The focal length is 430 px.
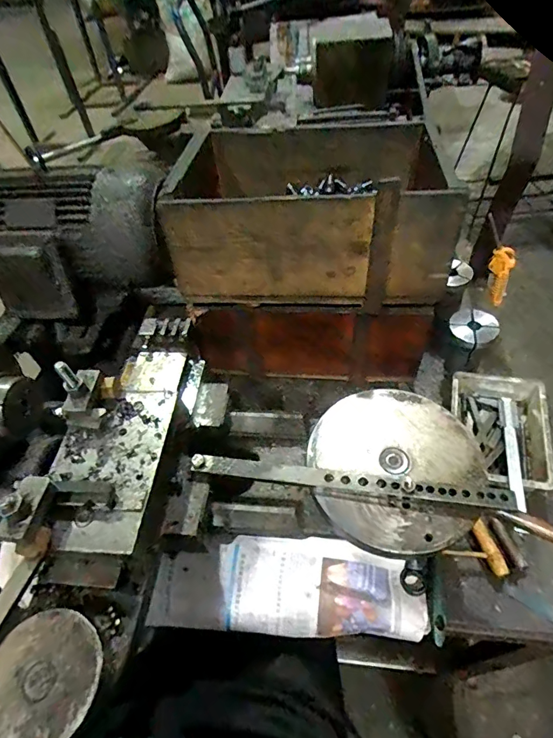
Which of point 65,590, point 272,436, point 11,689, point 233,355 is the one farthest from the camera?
point 233,355

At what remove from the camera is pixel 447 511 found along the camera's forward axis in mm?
431

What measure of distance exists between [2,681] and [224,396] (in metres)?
0.333

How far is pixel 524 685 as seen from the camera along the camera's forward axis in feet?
3.287

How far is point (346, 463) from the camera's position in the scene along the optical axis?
48.3 centimetres

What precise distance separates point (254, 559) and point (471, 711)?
0.881m

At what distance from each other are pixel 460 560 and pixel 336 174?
58.8cm

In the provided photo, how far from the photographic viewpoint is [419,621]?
1.584ft

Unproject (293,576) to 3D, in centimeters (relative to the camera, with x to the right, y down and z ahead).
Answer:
(2.0, 24.8, 50.8)

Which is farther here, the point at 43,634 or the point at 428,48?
the point at 428,48

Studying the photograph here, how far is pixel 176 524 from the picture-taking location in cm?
44.2

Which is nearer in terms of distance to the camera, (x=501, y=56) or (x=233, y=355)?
(x=233, y=355)

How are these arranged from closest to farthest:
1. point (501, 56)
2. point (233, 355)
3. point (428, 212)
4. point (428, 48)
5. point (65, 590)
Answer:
point (65, 590), point (428, 212), point (233, 355), point (428, 48), point (501, 56)

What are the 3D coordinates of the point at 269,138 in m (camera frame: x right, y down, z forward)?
(-0.010, -0.342, 0.631)

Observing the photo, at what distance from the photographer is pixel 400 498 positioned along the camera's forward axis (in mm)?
434

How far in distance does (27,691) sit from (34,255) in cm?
50.8

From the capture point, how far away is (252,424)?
0.537 metres

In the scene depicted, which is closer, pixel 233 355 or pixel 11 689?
pixel 11 689

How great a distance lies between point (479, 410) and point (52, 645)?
597 mm

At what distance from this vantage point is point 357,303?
57.7 cm

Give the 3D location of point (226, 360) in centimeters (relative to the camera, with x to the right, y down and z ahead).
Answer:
(-8.4, -1.5, 71.7)

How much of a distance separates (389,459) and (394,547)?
3.66 inches

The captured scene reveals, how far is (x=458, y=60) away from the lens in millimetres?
1019
